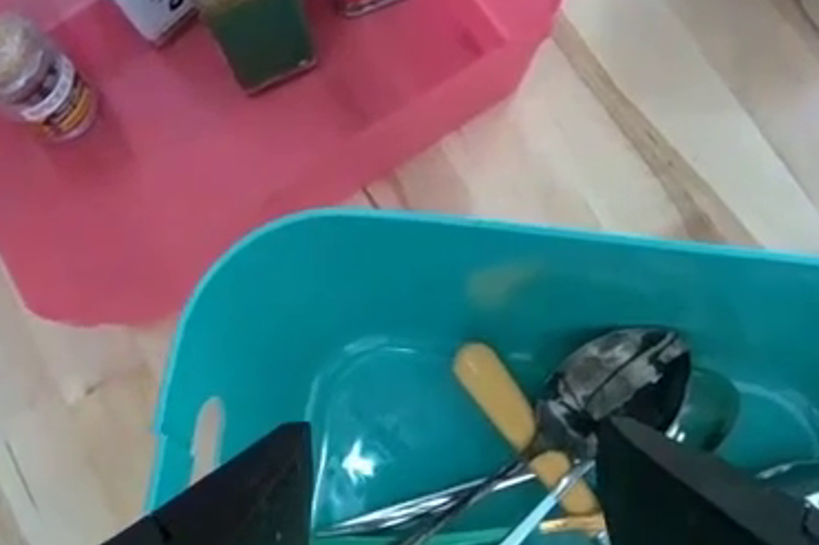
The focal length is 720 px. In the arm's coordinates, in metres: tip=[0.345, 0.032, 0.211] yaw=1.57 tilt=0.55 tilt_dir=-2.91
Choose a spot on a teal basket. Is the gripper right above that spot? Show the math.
Teal basket: at (365, 276)
Where the gripper would land: (491, 461)
Gap right in the picture: about -0.044 m
Gap up in the picture: about 0.066 m
Picture right, in the arm's axes = (cos(yaw), sin(yaw)) = (cos(1.57), sin(1.57)) = (0.001, 1.000)
Picture up, in the arm's axes = (-sin(yaw), cos(yaw)) = (-1.000, 0.001)
Move = gap right * picture right + gap up * picture up = -0.044 * (0.001, 1.000) + 0.066 * (-1.000, 0.001) = (-0.066, -0.044) m
Goal = tip + move = (0.345, 0.032) + (-0.066, -0.044) = (0.279, -0.012) m
Distance to move = sqrt((-0.066)^2 + (-0.044)^2) = 0.079 m
Lined up (within 0.02 m)? 0.079 >= 0.02, so no
